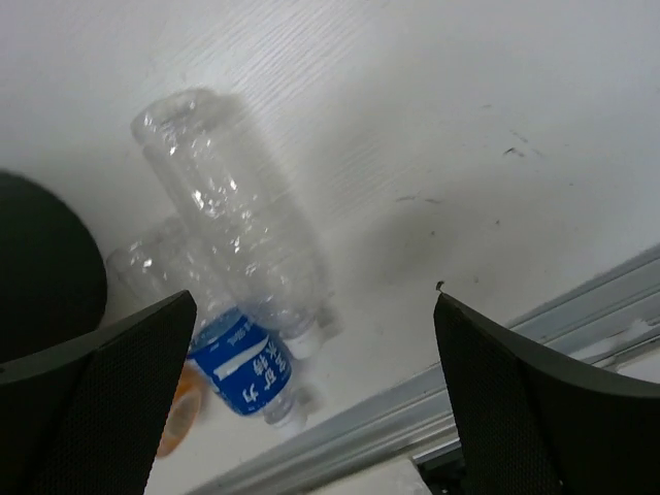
nearer to lens (the spot at x=357, y=281 / the spot at x=404, y=97): spot at x=404, y=97
the spot at x=606, y=34 or the spot at x=409, y=409 farther away: spot at x=409, y=409
depth at the spot at x=243, y=359 (cm): 30.6
farther from camera (the spot at x=422, y=428 vs the spot at x=364, y=151): spot at x=422, y=428
estimated 3D distance, the spot at x=404, y=97 to the spot at x=422, y=428 (cm): 29.9
Euclidean distance the spot at x=409, y=409 to the spot at x=364, y=151 (cm): 24.3
